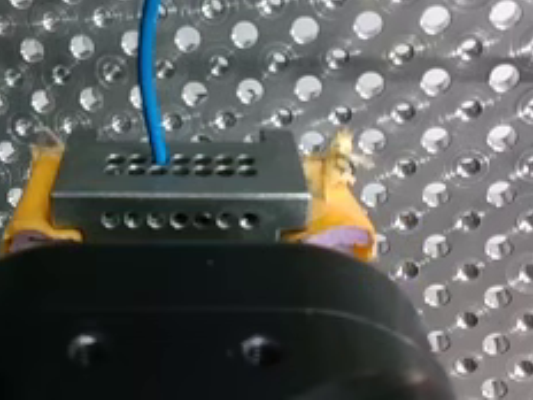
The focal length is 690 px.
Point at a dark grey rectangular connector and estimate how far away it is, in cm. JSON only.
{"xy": [228, 191], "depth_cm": 11.6}
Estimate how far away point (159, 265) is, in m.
0.08
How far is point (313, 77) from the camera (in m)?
0.23
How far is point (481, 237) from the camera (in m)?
0.24
